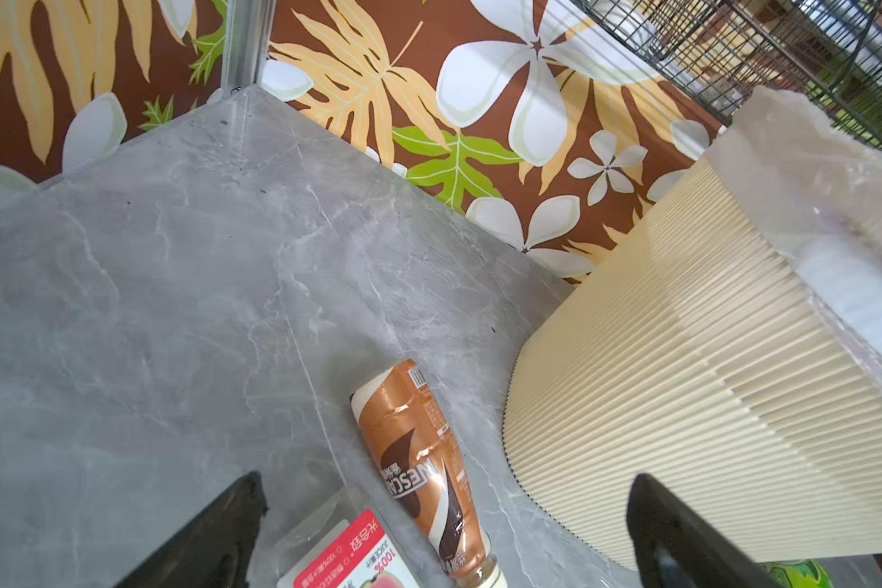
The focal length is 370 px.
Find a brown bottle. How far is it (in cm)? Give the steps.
Position in the image: (420, 459)
Edges: (404, 509), (467, 476)
Apparent size = √((467 − 404)² + (509 − 476)²) = 71 px
Physical size ≈ 4.8 cm
Depth = focal length × physical size / apparent size = 370 × 4.8 / 71 = 25.0 cm
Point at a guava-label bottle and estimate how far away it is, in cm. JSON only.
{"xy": [356, 568], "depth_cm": 20.0}
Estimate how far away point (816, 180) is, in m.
0.16
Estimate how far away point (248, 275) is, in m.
0.33
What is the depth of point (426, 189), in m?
0.58
